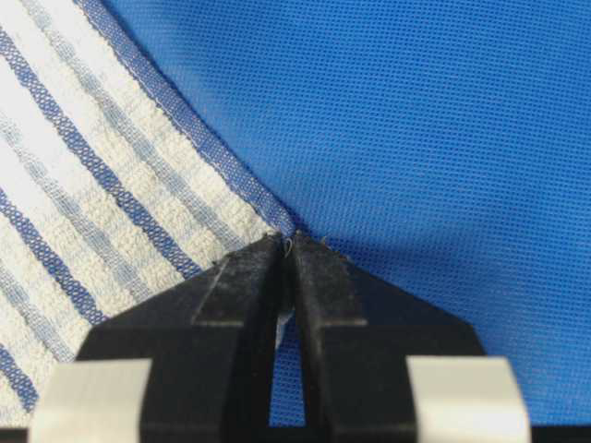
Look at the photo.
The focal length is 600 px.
The estimated depth of pixel (333, 344) from the camera is 0.086m.
From pixel (493, 245) to pixel (342, 126) it is 0.051m.
The front-to-back separation from pixel (348, 415) back to pixel (493, 245) is 0.081m.
